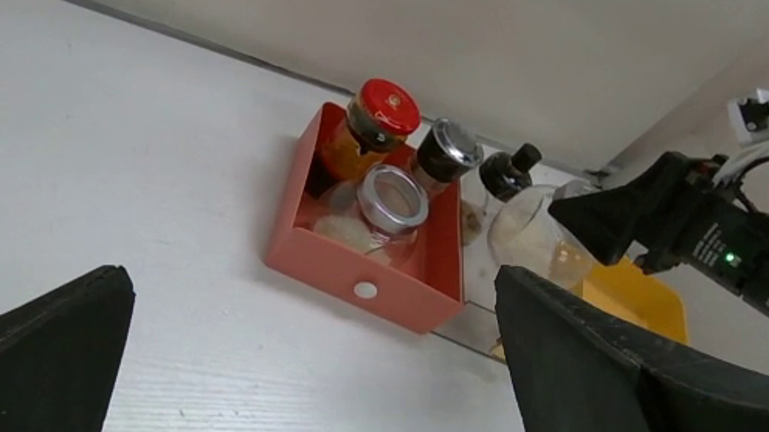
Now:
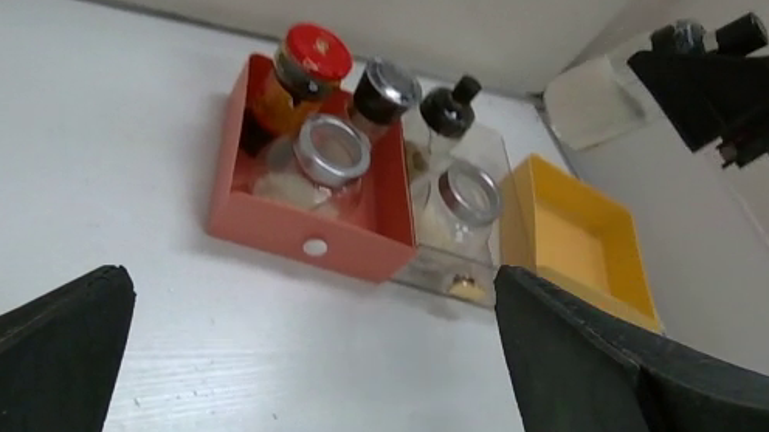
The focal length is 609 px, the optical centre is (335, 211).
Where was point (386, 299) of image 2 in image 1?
[428, 351]
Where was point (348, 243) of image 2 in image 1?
[397, 291]
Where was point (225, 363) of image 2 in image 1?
[268, 389]
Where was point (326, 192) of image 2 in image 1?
[382, 239]
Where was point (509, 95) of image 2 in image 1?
[567, 170]
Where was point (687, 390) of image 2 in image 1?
on the gripper
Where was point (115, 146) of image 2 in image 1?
[191, 172]
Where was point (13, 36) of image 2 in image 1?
[114, 64]
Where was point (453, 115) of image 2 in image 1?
[511, 180]
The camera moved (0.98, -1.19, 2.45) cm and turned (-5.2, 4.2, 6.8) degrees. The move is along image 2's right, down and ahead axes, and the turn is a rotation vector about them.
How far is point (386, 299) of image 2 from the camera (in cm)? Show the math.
Match in image 1: (428, 351)
Lens distortion: small
Without the rotation = (428, 351) rotated by (5.2, -4.2, -6.8) degrees = (394, 284)
Shift in y = 284 - 299 = -15 px
Pixels from centre = 284 - 211 = 73 px
Depth = (focal length · move down - pixels from centre · move ahead) / shift = (609 · (-1.19) - 73 · 2.45) / (-15) = (-724.71 - 178.85) / (-15) = -903.56 / (-15) = 60.2 cm
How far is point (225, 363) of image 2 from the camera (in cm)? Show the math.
Match in image 1: (268, 389)
Lens distortion: small
Without the rotation = (268, 389) rotated by (5.2, -4.2, -6.8) degrees = (243, 341)
Shift in y = 341 - 363 = -22 px
Pixels from centre = 341 - 211 = 130 px
Depth = (focal length · move down - pixels from centre · move ahead) / shift = (609 · (-1.19) - 130 · 2.45) / (-22) = (-724.71 - 318.5) / (-22) = -1043.21 / (-22) = 47.4 cm
